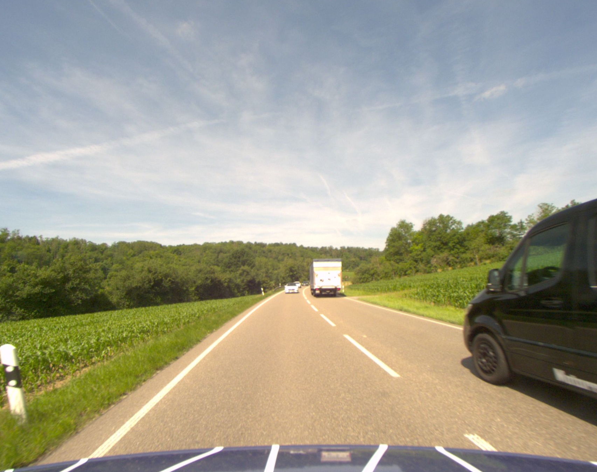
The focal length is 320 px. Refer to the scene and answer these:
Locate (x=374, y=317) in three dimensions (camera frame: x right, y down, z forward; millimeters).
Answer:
(3364, 3600, 13989)

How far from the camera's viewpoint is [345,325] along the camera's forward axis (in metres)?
11.7

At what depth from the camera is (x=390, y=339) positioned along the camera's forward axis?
29.0 ft

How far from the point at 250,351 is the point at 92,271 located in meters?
54.1

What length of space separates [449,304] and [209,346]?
54.6 ft

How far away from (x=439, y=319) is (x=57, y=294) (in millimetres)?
55641

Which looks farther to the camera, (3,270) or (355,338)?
(3,270)

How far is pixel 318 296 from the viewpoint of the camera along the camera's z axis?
30632 millimetres

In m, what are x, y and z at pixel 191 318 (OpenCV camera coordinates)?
(-6.83, 5.19, 19.39)

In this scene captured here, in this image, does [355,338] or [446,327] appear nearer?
[355,338]

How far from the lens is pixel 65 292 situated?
155 feet

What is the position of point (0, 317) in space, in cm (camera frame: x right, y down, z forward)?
(-4023, 1082, 3935)

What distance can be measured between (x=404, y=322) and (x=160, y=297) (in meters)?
62.6

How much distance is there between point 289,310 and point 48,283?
46.3 meters

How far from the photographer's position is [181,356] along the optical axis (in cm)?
685

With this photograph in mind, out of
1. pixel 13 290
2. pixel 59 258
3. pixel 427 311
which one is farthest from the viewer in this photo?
pixel 59 258

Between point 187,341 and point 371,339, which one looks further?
point 371,339

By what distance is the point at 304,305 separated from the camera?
71.2ft

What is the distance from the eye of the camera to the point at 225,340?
900 centimetres

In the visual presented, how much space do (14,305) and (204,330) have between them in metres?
49.1

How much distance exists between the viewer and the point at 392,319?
1327cm

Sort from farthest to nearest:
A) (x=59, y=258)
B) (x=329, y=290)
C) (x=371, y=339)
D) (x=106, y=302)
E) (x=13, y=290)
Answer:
(x=106, y=302) → (x=59, y=258) → (x=13, y=290) → (x=329, y=290) → (x=371, y=339)

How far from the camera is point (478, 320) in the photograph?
1203 centimetres
